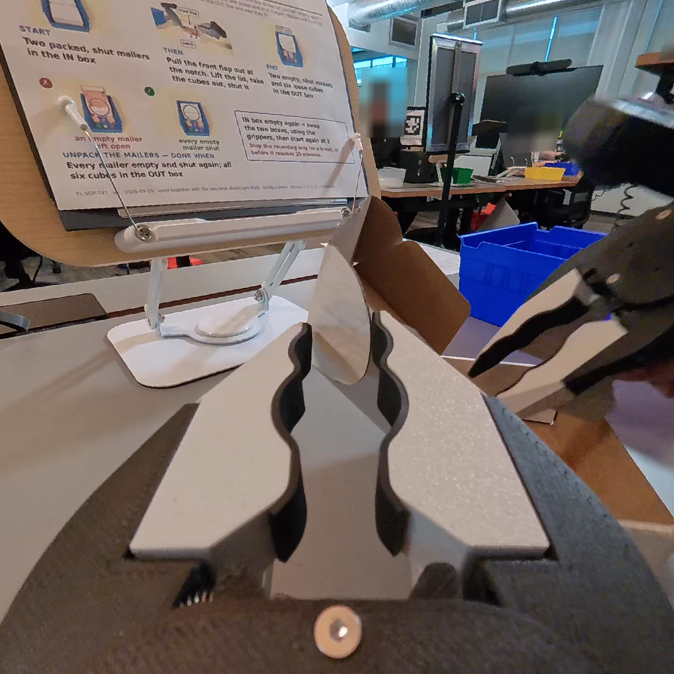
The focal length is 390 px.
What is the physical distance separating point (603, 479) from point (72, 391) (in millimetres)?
420

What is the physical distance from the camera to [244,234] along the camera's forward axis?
0.341 metres

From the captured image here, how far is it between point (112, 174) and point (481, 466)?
12.35 inches

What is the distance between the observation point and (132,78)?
30.3cm

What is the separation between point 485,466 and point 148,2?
0.403 m

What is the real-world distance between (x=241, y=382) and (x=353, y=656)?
0.220 ft

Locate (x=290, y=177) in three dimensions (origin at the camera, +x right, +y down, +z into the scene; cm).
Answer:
(-4.2, -14.4, 37.4)

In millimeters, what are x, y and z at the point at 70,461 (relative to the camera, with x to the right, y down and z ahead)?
(-187, 89, 275)

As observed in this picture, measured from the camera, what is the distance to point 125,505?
6.9cm

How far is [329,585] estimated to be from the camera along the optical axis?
0.645 feet

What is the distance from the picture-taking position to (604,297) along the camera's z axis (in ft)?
0.808

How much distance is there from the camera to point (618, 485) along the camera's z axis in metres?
0.221

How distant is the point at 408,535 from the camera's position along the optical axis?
0.069m

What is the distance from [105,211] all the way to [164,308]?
26.7 cm

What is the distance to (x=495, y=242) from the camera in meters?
0.575

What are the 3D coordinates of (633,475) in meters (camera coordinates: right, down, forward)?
(0.167, 0.079, 0.213)

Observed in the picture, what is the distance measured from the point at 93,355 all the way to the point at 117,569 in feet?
1.366

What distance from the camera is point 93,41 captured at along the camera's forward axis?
29.2 cm
